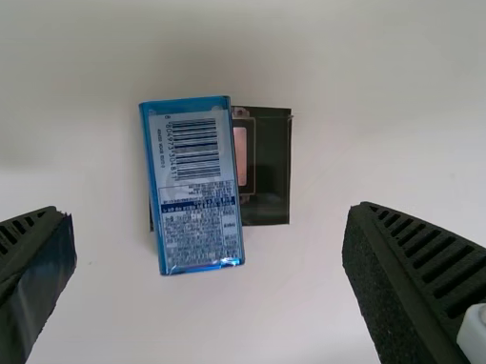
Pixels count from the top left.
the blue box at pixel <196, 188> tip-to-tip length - 7 centimetres
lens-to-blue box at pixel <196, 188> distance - 16 centimetres
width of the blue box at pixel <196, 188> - 4 centimetres
